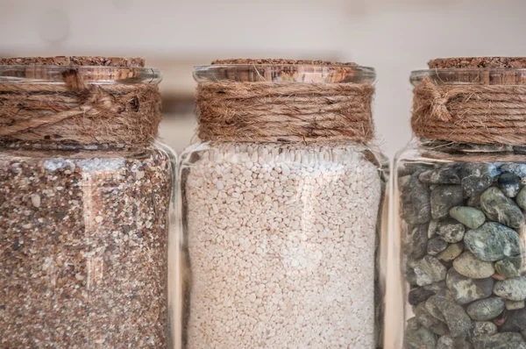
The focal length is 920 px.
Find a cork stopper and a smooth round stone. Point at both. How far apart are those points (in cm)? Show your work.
Cork stopper: at (280, 61), depth ~ 34.1 cm
Smooth round stone: at (493, 242), depth ~ 31.8 cm
Difference across the image ~ 9.8 cm
Depth difference = 34.1 - 31.8 = 2.3 cm
Distance = sqrt(difference across the image**2 + depth difference**2) = sqrt(9.8**2 + 2.3**2) = 10.1 cm
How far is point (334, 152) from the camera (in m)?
0.338
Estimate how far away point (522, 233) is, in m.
0.318
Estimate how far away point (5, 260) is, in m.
0.317
